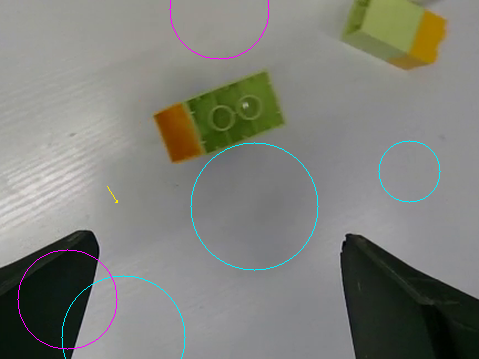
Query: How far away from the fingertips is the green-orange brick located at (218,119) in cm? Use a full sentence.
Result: The distance separating the green-orange brick located at (218,119) from the fingertips is 9.6 cm.
